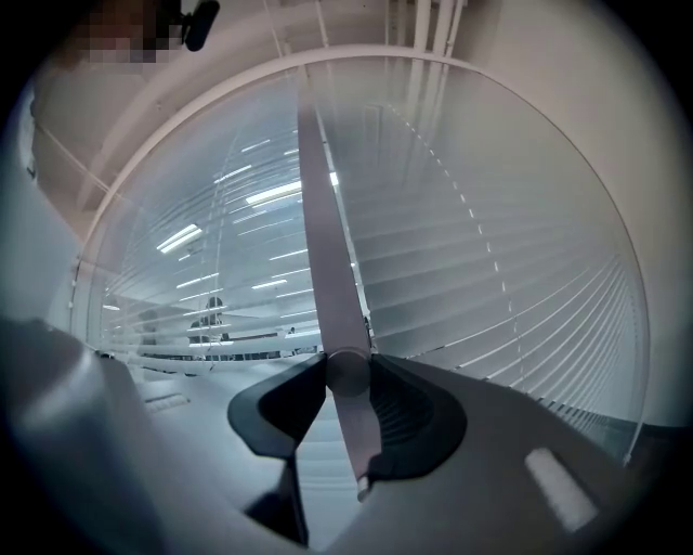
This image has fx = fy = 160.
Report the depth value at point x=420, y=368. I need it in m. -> 0.069 m
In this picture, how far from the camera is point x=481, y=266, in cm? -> 16.1 cm
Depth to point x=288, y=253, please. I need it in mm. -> 188 mm
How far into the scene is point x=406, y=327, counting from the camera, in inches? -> 5.9 in
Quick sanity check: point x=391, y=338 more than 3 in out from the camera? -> yes
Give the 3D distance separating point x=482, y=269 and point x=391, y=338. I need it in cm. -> 13.3 cm
